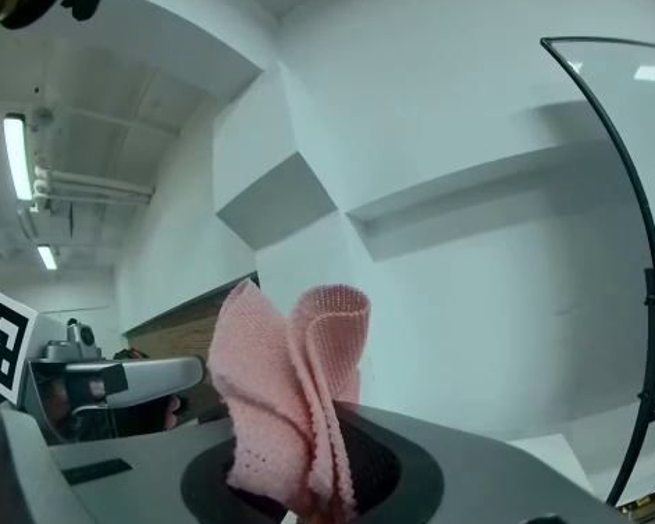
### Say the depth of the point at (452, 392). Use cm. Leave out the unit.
56.9

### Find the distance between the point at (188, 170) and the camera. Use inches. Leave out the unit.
56.9

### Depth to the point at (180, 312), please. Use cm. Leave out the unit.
167.0

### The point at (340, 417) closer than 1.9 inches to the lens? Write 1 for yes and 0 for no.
0

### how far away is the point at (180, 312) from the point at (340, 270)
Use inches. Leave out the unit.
70.6

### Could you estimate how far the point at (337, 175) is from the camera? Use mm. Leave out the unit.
692

